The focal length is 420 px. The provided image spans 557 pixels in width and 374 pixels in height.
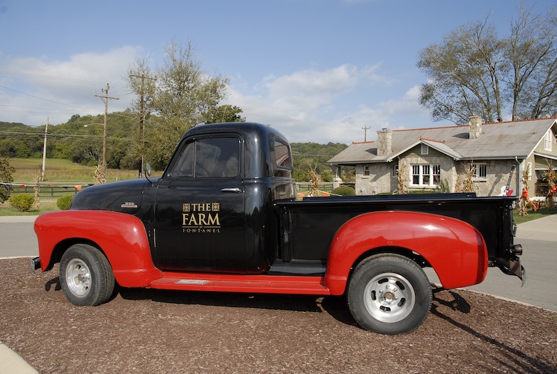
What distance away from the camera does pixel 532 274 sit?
743 centimetres

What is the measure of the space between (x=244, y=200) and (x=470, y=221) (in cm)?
227

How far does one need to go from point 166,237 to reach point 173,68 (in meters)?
26.9

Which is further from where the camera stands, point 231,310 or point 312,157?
point 312,157

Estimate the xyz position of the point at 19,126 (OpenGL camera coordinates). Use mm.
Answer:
(-46001, 10744, -75375)

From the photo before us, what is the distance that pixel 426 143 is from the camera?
92.0ft

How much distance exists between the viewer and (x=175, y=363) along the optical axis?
137 inches

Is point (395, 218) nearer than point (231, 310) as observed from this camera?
Yes

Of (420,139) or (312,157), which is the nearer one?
(420,139)

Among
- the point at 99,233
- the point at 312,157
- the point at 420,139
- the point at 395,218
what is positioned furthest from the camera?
the point at 312,157

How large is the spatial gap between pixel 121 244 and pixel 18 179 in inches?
2091

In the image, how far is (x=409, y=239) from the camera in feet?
12.8

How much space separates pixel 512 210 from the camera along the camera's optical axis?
4.15m

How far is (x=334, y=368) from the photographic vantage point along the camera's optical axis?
11.1ft

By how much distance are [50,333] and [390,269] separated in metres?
3.36

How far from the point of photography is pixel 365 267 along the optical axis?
159 inches

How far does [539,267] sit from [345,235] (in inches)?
235

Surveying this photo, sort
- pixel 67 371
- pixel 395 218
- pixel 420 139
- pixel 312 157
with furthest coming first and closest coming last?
pixel 312 157
pixel 420 139
pixel 395 218
pixel 67 371

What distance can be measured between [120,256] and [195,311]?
1.05 m

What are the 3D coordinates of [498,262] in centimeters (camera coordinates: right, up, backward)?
(214, -74, -414)

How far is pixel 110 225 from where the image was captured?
4781 millimetres

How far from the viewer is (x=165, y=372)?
3314mm

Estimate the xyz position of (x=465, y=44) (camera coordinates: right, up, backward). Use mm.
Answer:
(19150, 14621, -43531)
